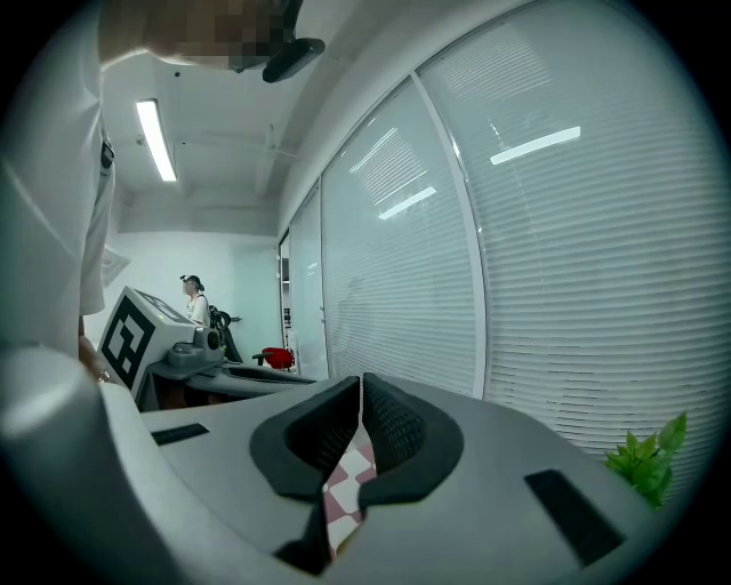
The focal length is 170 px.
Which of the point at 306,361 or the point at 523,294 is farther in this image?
the point at 306,361

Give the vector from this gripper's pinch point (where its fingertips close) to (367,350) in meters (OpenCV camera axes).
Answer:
(0.021, 0.277, 0.777)

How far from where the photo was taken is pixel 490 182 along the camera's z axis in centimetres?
41.0

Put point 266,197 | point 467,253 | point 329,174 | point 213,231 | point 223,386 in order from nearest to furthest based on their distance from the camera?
point 223,386 < point 467,253 < point 329,174 < point 213,231 < point 266,197

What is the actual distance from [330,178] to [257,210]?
2205 mm

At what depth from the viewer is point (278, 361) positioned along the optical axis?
1.732 meters

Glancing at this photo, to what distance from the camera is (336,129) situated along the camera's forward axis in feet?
3.917

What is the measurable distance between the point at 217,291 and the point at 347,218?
2.391m

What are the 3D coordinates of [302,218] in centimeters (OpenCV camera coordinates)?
(-70.3, -77.9, 180.6)

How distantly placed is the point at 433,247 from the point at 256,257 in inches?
112.42

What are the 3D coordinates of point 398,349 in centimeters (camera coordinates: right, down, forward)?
(14.5, 26.5, 71.7)

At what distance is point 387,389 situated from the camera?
86 mm

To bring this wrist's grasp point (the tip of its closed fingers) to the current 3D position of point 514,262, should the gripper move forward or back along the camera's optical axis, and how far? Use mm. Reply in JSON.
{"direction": "forward", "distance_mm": 276}

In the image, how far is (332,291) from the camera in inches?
46.34

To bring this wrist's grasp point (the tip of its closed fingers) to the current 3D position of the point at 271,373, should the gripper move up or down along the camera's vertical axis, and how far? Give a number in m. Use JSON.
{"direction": "down", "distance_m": 0.028}

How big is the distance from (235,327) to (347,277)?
2245 mm

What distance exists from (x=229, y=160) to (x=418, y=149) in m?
2.868

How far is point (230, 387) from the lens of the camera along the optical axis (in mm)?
89

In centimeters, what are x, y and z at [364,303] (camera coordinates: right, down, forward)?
(0.2, 8.1, 89.8)

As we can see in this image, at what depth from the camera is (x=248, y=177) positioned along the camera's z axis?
7.414ft

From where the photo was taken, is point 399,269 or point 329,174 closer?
point 399,269

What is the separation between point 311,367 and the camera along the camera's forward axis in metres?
1.567

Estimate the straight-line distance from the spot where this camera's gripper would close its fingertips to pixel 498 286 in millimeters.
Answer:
502

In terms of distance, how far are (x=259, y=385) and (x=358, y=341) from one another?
0.878 m

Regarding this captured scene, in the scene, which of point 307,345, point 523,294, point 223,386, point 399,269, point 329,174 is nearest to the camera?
point 223,386

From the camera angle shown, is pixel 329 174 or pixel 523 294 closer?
pixel 523 294

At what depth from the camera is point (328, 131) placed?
1323mm
